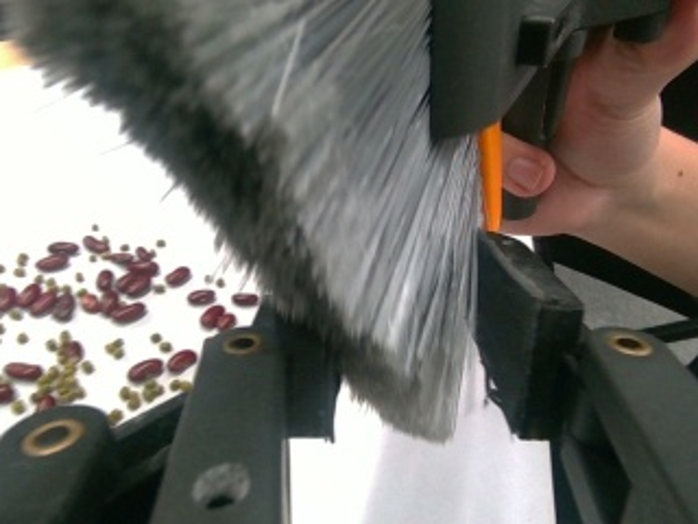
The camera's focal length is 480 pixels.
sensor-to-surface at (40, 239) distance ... 11 inches
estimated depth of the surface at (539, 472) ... 9 inches
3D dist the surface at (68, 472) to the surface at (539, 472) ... 9 inches
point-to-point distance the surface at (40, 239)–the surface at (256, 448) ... 11 inches
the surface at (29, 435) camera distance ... 3 inches
